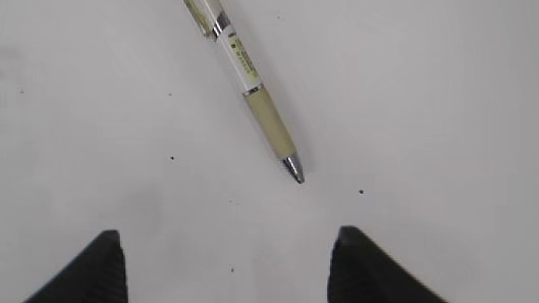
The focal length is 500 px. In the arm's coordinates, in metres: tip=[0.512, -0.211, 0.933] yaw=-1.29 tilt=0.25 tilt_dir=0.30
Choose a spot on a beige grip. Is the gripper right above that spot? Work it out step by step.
Beige grip: pixel (261, 103)
Where the gripper would land: (221, 139)
Error right in the image ≈ 0.020 m
Error up in the image ≈ 0.020 m
Image right, in the arm's axes = (cos(yaw), sin(yaw)) = (cos(-1.29), sin(-1.29)) = (0.277, -0.961)
Image up, in the arm's axes = (-sin(yaw), cos(yaw)) = (0.961, 0.277)
Move = error right × image right + error up × image up = 0.020 × (0.277, -0.961) + 0.020 × (0.961, 0.277) = (0.025, -0.014) m
Goal = tip + move = (0.512, -0.211) + (0.025, -0.014) = (0.537, -0.225) m
Distance to move = √(0.025² + (-0.014)²) = 0.029 m
Lined up (within 0.02 m)? 0.029 ≥ 0.02, so no
